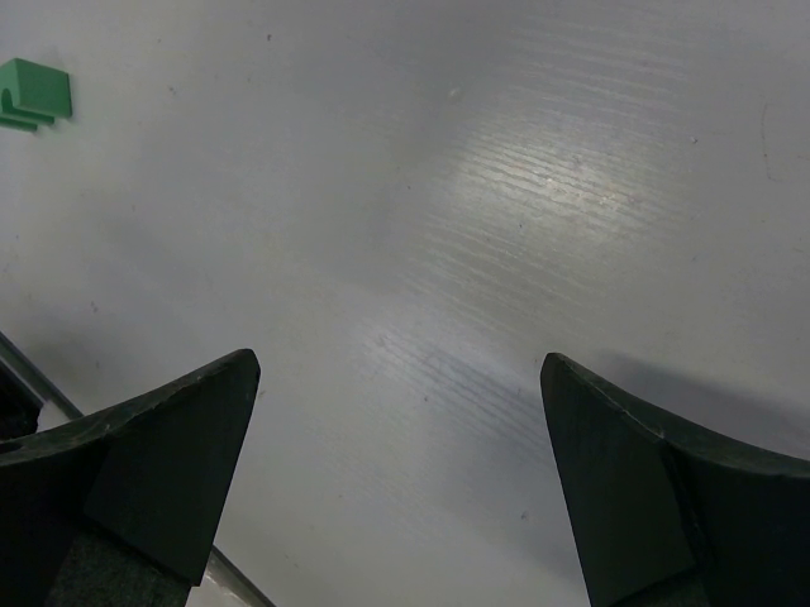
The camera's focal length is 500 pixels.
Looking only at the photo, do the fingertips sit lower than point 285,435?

No.

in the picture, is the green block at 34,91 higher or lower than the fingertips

In the picture, the green block at 34,91 appears higher than the fingertips.

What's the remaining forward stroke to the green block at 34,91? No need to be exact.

Close to 9 inches.

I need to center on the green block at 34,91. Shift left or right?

left

